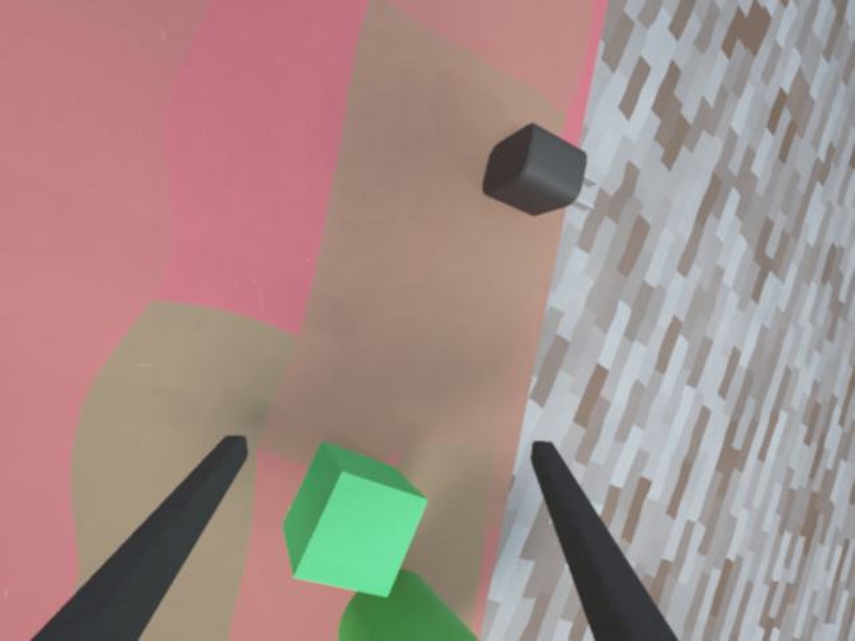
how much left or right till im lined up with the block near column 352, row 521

left by 1.3 cm

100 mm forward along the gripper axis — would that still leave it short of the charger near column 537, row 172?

no

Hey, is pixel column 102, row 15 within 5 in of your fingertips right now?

no

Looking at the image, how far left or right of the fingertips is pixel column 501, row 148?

right by 5.0 cm

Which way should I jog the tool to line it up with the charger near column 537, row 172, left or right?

right

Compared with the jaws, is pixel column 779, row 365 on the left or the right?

right

